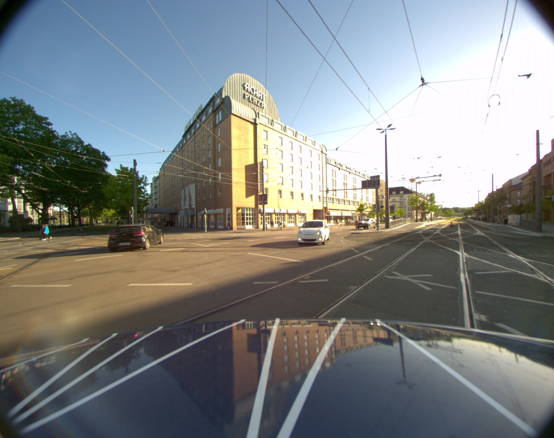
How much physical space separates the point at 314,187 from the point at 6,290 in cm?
4874

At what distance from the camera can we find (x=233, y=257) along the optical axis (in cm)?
864

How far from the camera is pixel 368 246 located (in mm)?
9526

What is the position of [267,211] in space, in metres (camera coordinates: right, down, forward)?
(-2.03, -1.80, 37.00)

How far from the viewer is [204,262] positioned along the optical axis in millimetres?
7781

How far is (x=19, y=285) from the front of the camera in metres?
5.26

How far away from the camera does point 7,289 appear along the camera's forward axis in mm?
4970

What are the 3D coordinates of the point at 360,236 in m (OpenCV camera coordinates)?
(5.95, 1.08, 14.11)

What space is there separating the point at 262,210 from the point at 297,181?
13005 mm

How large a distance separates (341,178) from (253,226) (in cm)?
3774

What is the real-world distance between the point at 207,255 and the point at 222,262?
2027 mm

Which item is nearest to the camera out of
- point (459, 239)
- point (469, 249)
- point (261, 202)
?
point (469, 249)

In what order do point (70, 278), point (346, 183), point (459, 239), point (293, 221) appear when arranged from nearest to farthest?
point (70, 278)
point (459, 239)
point (293, 221)
point (346, 183)

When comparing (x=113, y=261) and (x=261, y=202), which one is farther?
(x=261, y=202)

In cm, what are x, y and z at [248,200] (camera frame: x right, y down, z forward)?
(-528, -357, 3420)

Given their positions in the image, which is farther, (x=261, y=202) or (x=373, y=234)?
(x=261, y=202)

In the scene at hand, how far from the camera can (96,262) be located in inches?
321

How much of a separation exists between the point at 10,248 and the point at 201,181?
105 ft

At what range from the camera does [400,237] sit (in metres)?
13.1

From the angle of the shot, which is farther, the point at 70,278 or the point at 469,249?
the point at 469,249

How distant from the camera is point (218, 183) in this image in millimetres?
36582

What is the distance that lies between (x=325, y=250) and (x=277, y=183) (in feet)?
108

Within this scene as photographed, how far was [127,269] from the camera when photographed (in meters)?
6.83
